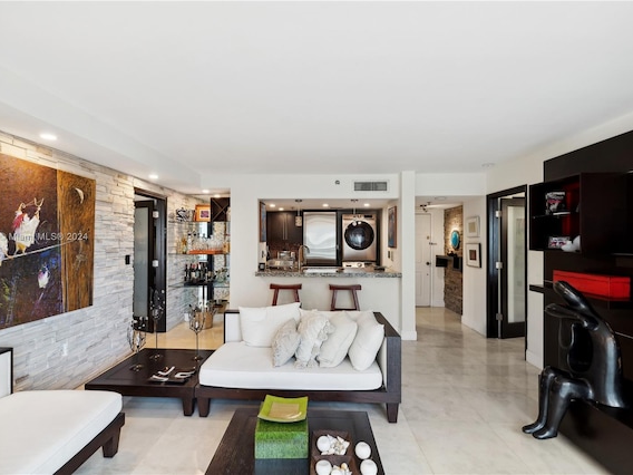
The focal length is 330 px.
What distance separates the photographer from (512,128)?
3208mm

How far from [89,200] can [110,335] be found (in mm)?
1623

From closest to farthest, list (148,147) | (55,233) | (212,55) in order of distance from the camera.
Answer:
(212,55) < (55,233) < (148,147)

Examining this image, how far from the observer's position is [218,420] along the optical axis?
8.83 ft

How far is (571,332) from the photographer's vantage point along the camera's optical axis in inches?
109

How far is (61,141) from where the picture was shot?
2.74 m

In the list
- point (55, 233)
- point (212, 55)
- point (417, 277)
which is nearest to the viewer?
point (212, 55)

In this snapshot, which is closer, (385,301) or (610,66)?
(610,66)

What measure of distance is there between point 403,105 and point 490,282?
3.68 meters

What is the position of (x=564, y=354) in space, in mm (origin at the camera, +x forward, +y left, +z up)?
(3087, -2228, -1050)

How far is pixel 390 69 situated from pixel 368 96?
0.38 metres

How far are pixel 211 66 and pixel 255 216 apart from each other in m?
3.43

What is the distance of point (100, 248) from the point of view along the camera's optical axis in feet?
12.0

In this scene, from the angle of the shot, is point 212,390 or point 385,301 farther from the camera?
point 385,301

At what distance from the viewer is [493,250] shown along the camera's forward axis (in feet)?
17.1

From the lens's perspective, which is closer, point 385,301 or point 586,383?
point 586,383

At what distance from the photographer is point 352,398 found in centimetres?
270

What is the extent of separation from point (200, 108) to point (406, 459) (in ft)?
9.88

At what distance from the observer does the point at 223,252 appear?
5.95 metres

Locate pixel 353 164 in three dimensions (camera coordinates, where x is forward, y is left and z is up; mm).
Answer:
(4630, -510, 1016)

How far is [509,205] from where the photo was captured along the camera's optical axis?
525 centimetres

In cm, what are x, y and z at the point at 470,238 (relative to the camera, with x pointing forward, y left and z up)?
(580, -264, -1)

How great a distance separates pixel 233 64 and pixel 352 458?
7.44 ft
